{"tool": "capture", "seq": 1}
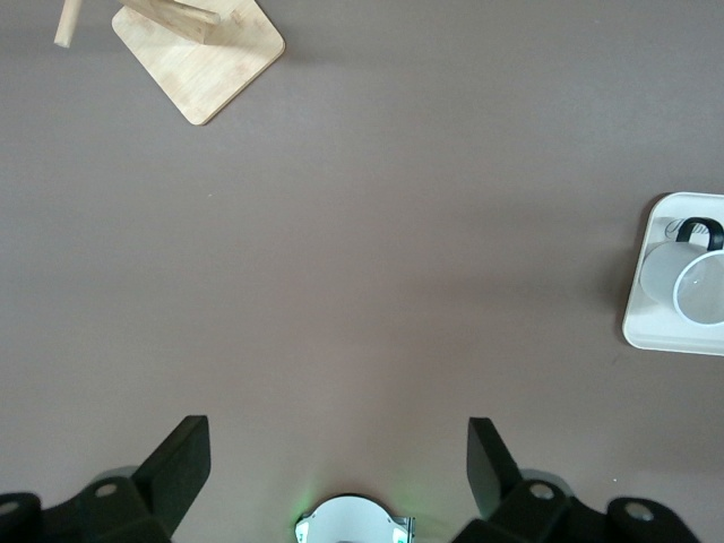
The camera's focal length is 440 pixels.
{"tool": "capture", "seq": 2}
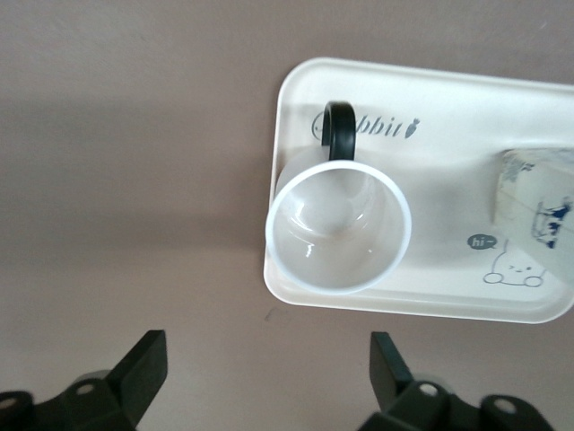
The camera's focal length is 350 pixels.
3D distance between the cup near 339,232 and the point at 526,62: 7.8 inches
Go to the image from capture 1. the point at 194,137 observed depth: 23.0 inches
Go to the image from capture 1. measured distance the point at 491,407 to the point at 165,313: 20.2 inches
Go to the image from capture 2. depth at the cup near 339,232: 12.5 inches
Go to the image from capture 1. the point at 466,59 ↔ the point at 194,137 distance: 14.4 inches
